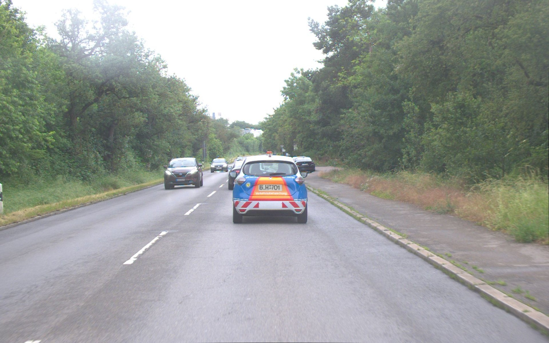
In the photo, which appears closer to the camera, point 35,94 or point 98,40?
point 35,94

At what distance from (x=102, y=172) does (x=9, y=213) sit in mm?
27819

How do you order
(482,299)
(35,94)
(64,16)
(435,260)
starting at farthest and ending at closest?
(64,16) → (35,94) → (435,260) → (482,299)

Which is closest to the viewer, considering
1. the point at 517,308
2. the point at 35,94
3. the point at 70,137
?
the point at 517,308

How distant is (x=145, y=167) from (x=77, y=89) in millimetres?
26932

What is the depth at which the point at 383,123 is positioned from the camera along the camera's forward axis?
4493 centimetres

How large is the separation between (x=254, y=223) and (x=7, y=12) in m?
23.9

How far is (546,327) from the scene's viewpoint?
839cm

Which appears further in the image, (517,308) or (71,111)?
(71,111)

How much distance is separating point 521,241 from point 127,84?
123 ft

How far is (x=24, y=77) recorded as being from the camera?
41684 millimetres

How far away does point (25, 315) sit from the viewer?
32.0ft

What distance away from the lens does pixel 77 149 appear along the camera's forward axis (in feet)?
174

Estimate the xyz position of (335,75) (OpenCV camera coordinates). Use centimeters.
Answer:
(380, -556, 5924)

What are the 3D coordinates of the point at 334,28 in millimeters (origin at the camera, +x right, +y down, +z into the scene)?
(3859, -8664, 61287)

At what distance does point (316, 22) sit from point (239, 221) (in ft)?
134

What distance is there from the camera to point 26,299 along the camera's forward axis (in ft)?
35.7

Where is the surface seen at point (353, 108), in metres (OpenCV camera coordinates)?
(4.77, -3.49, 58.04)

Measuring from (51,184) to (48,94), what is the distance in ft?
14.0

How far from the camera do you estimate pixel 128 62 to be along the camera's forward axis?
51228 millimetres

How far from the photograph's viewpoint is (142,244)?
17230mm

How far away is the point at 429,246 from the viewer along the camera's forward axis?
15696mm

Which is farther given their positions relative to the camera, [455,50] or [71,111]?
[71,111]
